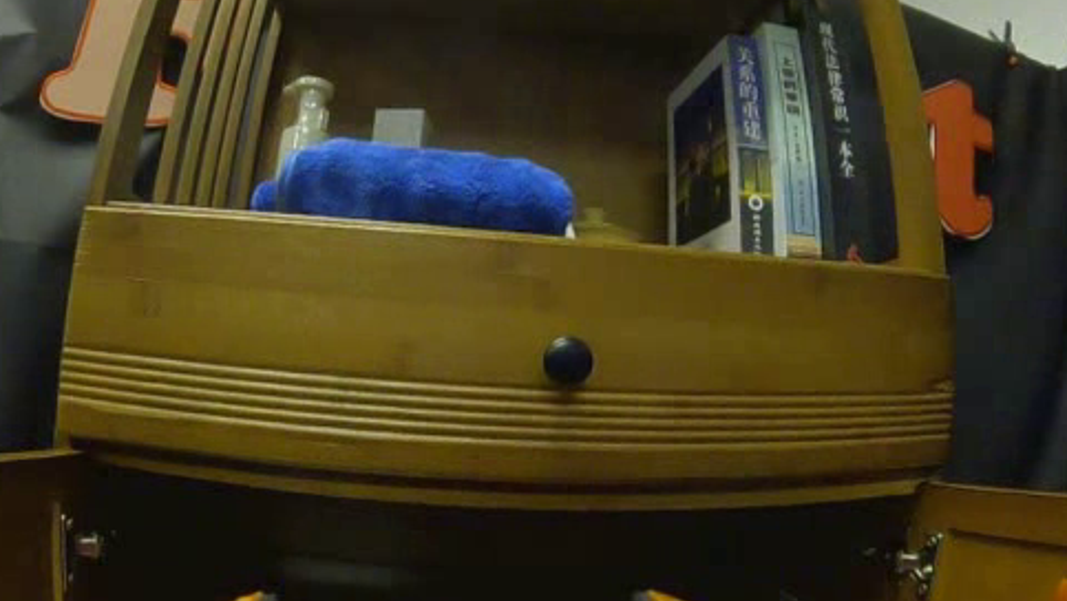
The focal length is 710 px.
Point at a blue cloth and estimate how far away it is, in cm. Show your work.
Location: (358, 180)
Opposite edges: (287, 173), (574, 198)
Size in pixels = sqrt((574 - 287)^2 + (198 - 173)^2) = 288 px
True size: about 16.6 cm
Distance = focal length * true size / size in pixels = 710 * 16.6 / 288 = 40.9 cm
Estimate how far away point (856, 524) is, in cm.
43.5
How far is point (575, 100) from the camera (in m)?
0.759
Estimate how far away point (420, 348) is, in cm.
33.8
